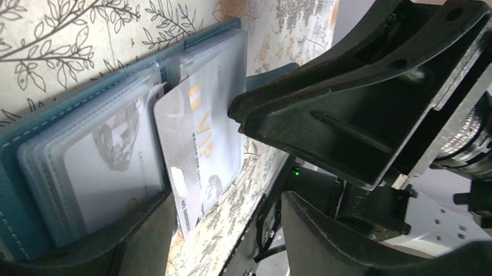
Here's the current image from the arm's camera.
Q: Depth to the grey emblem at column 113, row 165, please.
[A] 5 centimeters
[B] 11 centimeters
A: [B] 11 centimeters
Q: Tell me which way, left or right, the TCP should go for the grey emblem at column 113, row 165.
[A] left
[B] right
A: [A] left
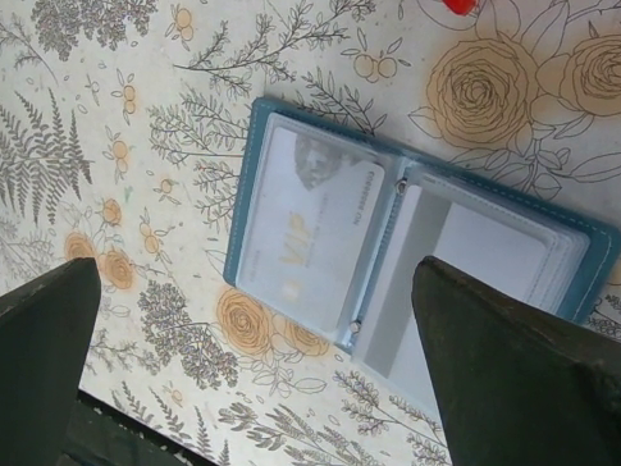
Q: Depth to the pale VIP credit card at column 304, row 227, please.
[A] 12 centimeters
[B] 25 centimeters
[C] 6 centimeters
A: [B] 25 centimeters
Q: Tell me which way, left or right, the TCP should go for the pale VIP credit card at column 304, row 227.
[A] right
[B] left
A: [A] right
